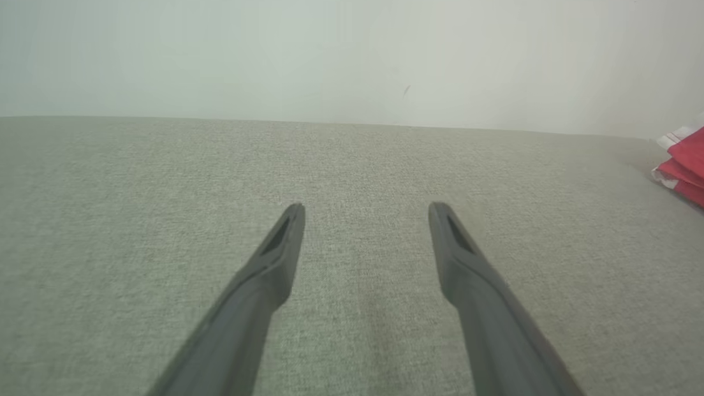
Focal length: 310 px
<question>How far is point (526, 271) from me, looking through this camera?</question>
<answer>7.0in.</answer>
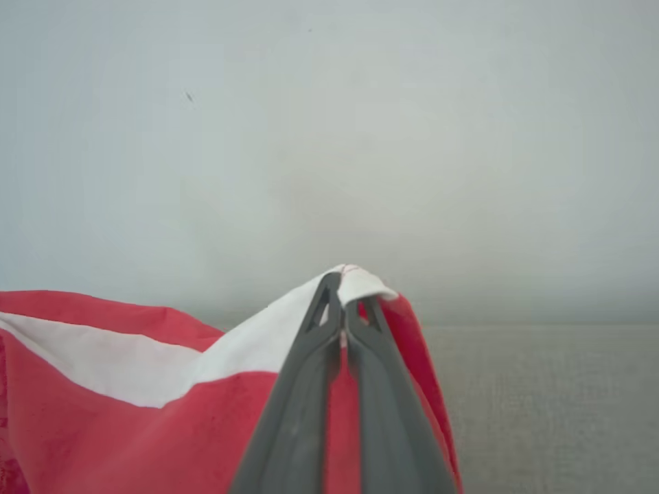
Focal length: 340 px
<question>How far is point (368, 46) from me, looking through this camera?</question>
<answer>12.7in.</answer>
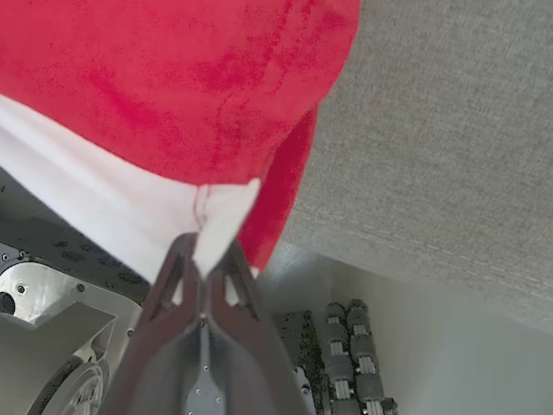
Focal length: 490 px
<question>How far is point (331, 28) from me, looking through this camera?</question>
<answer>6.6in.</answer>
